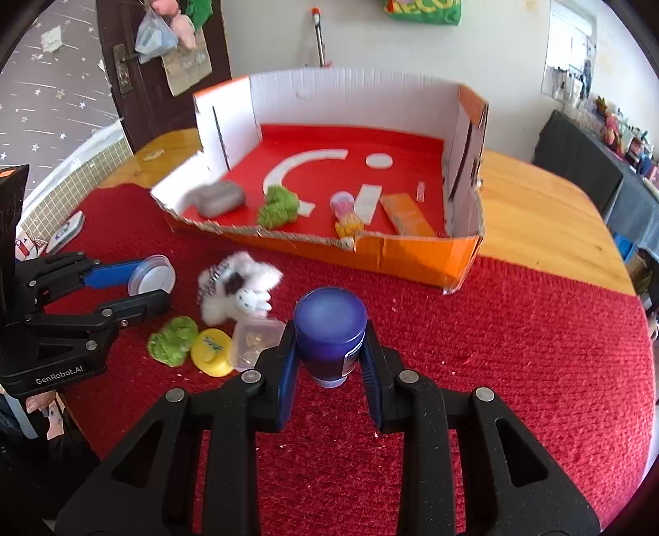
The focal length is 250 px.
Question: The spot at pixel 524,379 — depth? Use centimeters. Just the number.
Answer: 12.3

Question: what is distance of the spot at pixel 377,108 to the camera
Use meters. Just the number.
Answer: 0.272

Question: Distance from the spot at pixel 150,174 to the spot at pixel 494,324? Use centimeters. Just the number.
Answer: 52.4

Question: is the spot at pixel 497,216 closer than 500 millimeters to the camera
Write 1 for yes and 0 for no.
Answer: 1

